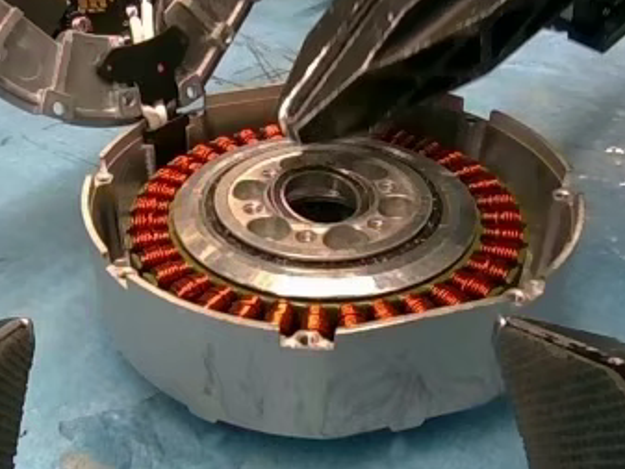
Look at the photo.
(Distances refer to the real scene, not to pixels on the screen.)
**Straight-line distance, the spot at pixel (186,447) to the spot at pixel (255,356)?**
about 3.2 cm

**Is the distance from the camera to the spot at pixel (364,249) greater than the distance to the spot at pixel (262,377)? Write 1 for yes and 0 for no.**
1

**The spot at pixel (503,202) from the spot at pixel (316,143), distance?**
about 4.2 cm

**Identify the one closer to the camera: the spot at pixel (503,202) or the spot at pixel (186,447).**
the spot at pixel (186,447)

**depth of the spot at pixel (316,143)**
about 16.6 cm

